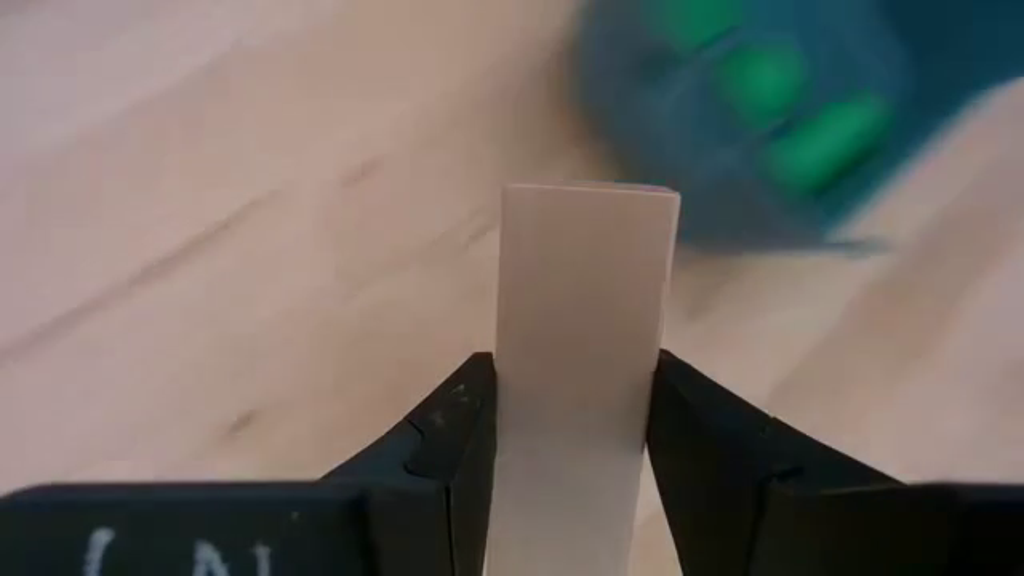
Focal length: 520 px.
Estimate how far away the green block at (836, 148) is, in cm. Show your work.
Actual size ≈ 2.6 cm
Endpoints: (814, 117), (850, 168)
Apparent size = √((850 - 814)² + (168 - 117)²) = 62 px
Depth = focal length · actual size / apparent size = 520 · 2.6 / 62 = 21.8 cm
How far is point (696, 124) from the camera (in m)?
0.177
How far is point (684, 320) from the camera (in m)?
0.217
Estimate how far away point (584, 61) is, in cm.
21.1
